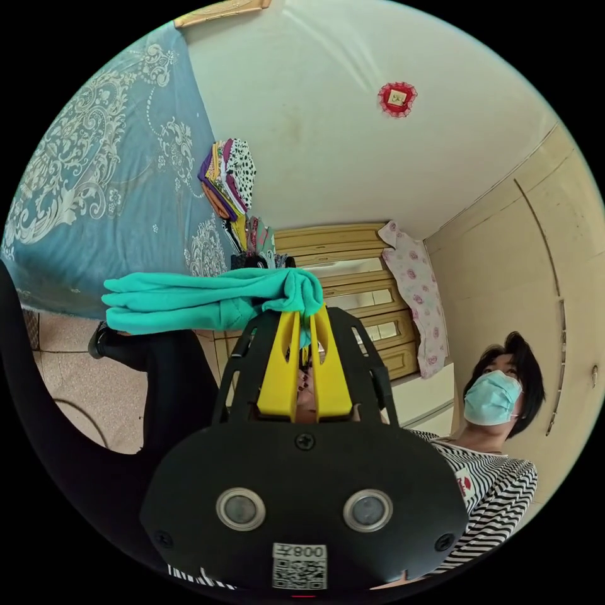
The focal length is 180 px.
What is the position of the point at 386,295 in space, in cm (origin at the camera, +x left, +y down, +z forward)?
(-100.5, -14.8, 205.1)

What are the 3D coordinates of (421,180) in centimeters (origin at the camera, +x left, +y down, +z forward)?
(-125.5, -136.7, 136.9)

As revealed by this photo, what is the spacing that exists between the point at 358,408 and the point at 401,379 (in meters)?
2.312

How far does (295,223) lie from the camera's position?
6.567 ft

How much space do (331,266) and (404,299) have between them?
3.115 feet

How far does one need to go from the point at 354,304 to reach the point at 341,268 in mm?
448

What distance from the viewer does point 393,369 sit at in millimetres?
1890

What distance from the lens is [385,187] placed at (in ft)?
4.951

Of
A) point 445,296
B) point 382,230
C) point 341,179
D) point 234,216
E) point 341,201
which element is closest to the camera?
point 234,216

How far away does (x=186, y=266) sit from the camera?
1.792 ft

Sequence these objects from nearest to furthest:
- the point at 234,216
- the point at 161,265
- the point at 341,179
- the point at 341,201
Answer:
the point at 161,265 → the point at 234,216 → the point at 341,179 → the point at 341,201

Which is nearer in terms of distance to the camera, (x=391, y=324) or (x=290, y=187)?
(x=290, y=187)

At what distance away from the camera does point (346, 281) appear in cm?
202.5

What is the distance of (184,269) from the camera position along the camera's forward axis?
0.526 metres

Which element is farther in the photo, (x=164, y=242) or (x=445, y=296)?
(x=445, y=296)

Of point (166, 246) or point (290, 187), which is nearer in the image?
point (166, 246)

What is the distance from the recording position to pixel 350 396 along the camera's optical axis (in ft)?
0.214

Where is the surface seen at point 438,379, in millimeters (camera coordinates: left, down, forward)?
(-1739, 941, 1797)

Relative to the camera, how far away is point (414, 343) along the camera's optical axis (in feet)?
6.370

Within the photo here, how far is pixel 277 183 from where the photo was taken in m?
1.326

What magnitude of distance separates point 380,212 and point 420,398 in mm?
2419

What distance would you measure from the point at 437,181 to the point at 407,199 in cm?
44.9

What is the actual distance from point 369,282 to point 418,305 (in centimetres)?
66.0
